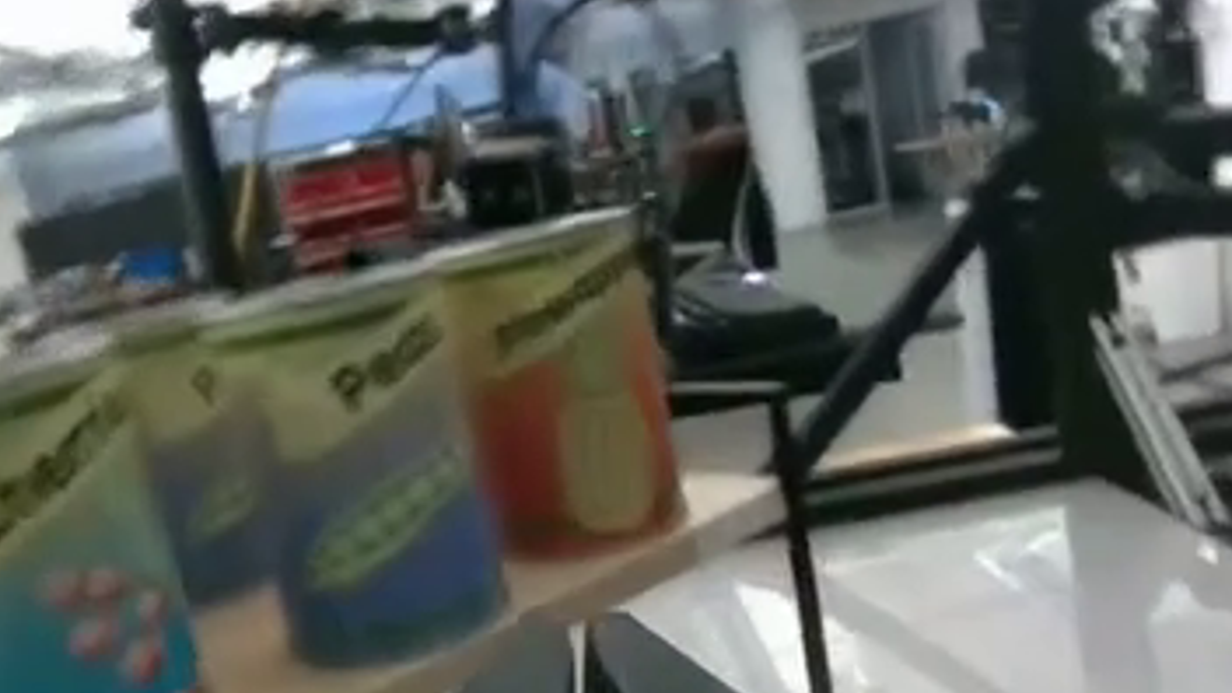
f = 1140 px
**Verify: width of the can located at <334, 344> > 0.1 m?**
No

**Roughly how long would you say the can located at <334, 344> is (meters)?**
0.098 m

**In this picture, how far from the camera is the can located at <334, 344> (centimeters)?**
27.9 cm

